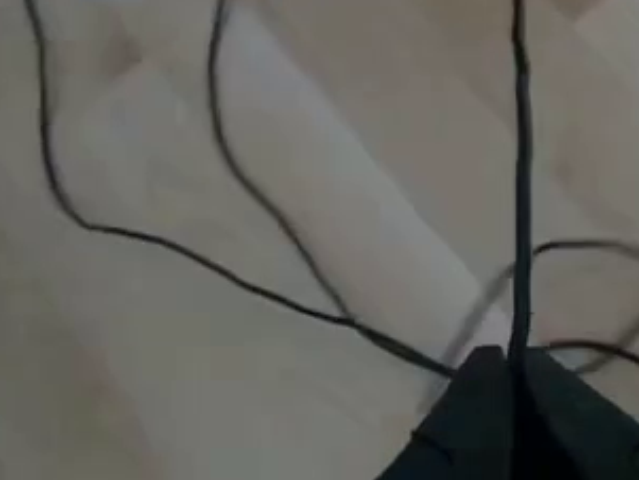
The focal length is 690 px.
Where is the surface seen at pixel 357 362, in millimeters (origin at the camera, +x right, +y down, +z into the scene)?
(14, 42, 238)

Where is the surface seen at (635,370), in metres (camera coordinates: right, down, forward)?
(0.101, 0.042, 0.205)

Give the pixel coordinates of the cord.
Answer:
(523, 124)

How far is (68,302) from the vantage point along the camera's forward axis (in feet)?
0.92

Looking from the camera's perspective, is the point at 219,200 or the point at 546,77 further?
the point at 219,200

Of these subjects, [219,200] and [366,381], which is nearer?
[366,381]

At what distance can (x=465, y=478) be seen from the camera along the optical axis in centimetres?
6.2

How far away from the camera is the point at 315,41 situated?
0.874 ft

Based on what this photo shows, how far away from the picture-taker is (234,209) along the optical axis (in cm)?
26.5

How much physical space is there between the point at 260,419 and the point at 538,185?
0.13 m

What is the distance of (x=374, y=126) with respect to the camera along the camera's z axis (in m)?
0.25

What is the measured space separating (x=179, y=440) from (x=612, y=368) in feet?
0.50

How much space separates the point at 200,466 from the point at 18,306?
0.320 ft

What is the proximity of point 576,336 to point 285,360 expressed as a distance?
10.1 cm

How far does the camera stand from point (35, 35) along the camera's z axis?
0.31 metres

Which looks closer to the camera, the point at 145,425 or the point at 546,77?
the point at 546,77

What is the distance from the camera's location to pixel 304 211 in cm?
25.5

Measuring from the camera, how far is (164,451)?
0.842ft
